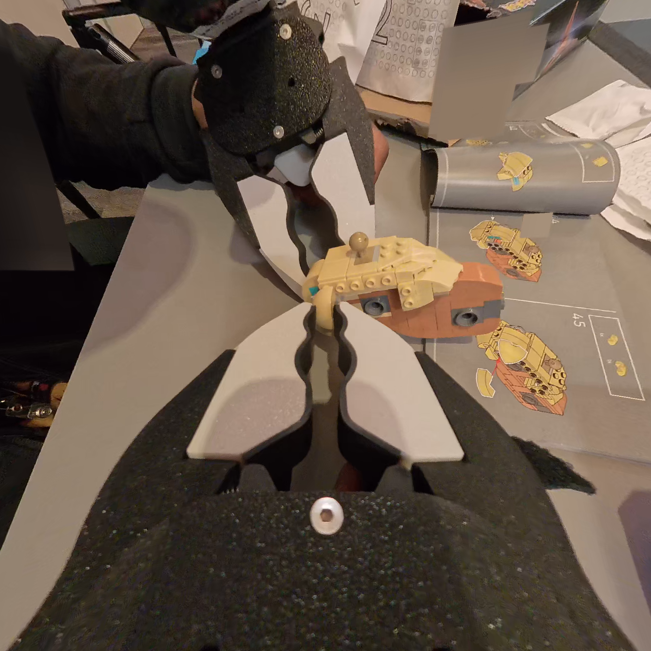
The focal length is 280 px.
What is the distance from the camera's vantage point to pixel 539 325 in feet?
0.602

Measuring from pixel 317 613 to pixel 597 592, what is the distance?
0.169 metres

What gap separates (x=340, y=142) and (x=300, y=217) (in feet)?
0.329

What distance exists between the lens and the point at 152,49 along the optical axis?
2559 millimetres

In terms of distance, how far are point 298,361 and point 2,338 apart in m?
0.244

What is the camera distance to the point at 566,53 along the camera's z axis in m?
0.345

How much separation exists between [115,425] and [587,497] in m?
0.267

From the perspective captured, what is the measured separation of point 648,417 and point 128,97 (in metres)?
0.429

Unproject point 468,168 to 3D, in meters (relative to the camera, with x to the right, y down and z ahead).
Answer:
(0.110, -0.121, 0.212)

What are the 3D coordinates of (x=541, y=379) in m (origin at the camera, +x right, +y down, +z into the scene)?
(0.131, 0.033, 0.167)

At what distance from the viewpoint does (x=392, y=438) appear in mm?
67

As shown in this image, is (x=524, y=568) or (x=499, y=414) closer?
(x=524, y=568)

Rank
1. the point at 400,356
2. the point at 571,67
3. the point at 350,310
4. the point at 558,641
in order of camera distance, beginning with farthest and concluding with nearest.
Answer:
the point at 571,67 → the point at 350,310 → the point at 400,356 → the point at 558,641

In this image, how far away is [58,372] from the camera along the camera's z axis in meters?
0.222

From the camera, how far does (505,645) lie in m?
0.037

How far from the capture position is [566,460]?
14.8 centimetres

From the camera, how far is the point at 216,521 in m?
0.049

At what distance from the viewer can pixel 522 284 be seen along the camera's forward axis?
0.653 feet

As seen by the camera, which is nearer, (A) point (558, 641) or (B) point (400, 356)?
(A) point (558, 641)

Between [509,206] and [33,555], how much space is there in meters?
0.375

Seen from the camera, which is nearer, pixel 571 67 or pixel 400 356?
pixel 400 356

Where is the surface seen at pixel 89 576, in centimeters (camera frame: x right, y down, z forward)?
(-3.8, 4.1, 4.5)

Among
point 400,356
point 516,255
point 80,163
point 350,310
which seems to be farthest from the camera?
point 80,163
